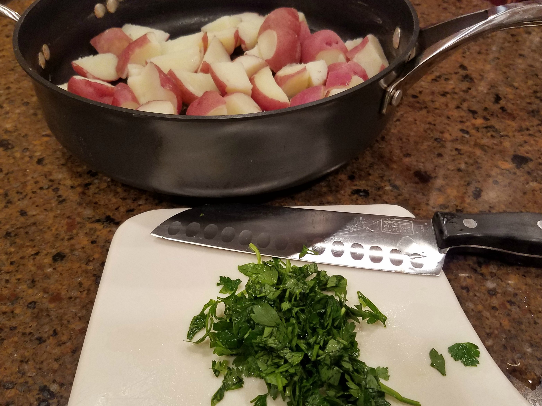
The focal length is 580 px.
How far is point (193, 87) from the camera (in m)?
0.407
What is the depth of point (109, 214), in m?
0.395
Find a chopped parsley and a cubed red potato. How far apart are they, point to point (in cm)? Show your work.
Chopped parsley: at (465, 353), depth ≈ 31.4 cm
Cubed red potato: at (155, 86), depth ≈ 39.3 cm
Difference across the image ≈ 24.2 cm
Depth difference = 39.3 - 31.4 = 7.9 cm
Straight-line distance = sqrt(difference across the image^2 + depth difference^2) = sqrt(24.2^2 + 7.9^2) = 25.5 cm
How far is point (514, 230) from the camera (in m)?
0.340
